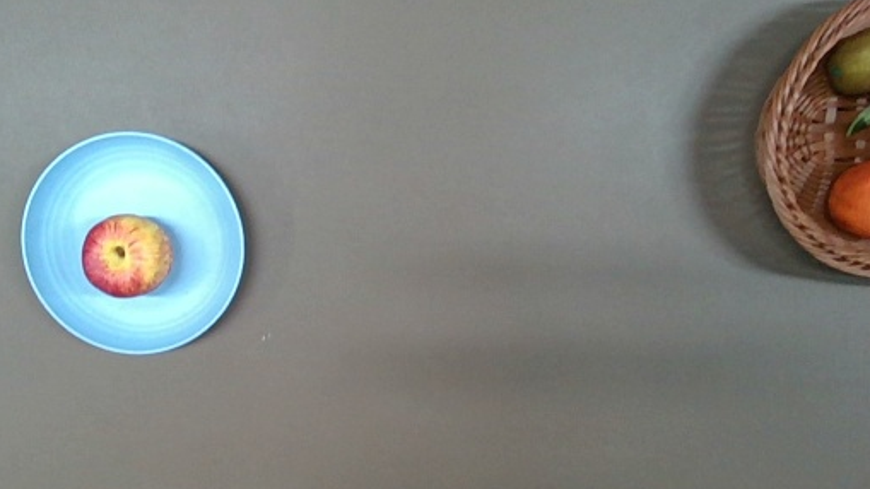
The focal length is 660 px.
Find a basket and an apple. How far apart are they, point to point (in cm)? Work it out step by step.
Basket: at (804, 146), depth ≈ 59.8 cm
Apple: at (127, 253), depth ≈ 55.3 cm
Gap across the image ≈ 60.9 cm
Depth gap = 59.8 − 55.3 = 4.5 cm
Straight-line distance = √(gap across the image² + depth gap²) = √(60.9² + 4.5²) = 61.1 cm
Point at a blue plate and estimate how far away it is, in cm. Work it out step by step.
Location: (139, 173)
Opposite edges: (132, 132), (132, 353)
Span in pixels = 353 − 132 = 221 px
Physical span ≈ 19.9 cm
Distance = focal length × physical span ÷ span in pixels = 660 × 19.9 ÷ 221 = 59.4 cm
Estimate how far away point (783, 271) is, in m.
0.634
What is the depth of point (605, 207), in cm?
61.9
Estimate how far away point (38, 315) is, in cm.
62.4
